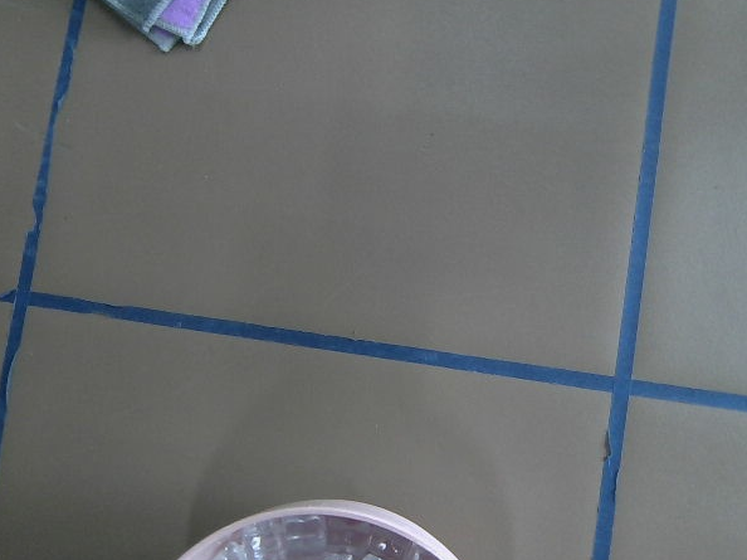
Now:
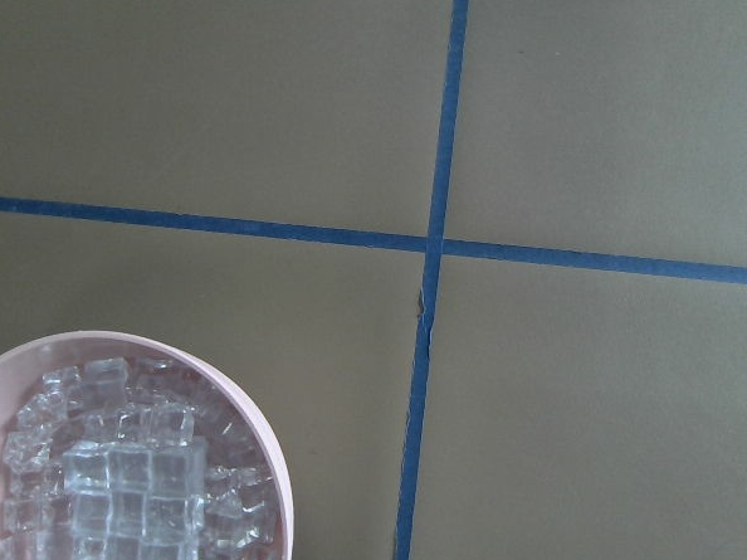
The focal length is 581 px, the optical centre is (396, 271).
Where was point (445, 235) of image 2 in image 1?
[634, 376]
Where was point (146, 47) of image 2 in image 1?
[320, 162]
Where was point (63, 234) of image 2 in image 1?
[231, 354]
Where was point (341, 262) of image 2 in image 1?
[523, 398]
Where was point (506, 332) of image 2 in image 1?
[696, 480]
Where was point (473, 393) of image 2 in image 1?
[661, 542]
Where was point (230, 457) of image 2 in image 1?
out of view
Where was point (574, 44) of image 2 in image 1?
out of view
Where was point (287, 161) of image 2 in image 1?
[467, 290]
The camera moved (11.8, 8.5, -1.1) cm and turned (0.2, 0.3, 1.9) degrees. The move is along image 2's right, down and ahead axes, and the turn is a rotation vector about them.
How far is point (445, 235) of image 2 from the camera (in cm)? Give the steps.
In image 1: (634, 376)
Lens distortion: small
Corrected for the turn = (634, 376) rotated by (-0.2, -0.3, -1.9) degrees = (634, 370)
Disparity in x = 634 - 445 = 189 px
Pixels from centre = 634 - 396 = 238 px
Depth = (focal length × move right - pixels from centre × move ahead) / disparity = (581 × 11.8 - 238 × (-1.1)) / 189 = (6855.8 - (-261.8)) / 189 = 7117.6 / 189 = 37.7 cm
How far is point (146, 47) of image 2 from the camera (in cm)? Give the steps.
In image 1: (320, 162)
Lens distortion: small
Corrected for the turn = (320, 162) rotated by (-0.2, -0.3, -1.9) degrees = (313, 167)
Disparity in x = 313 - 146 = 167 px
Pixels from centre = 313 - 396 = -83 px
Depth = (focal length × move right - pixels from centre × move ahead) / disparity = (581 × 11.8 - (-83) × (-1.1)) / 167 = (6855.8 - 91.3) / 167 = 6764.5 / 167 = 40.5 cm
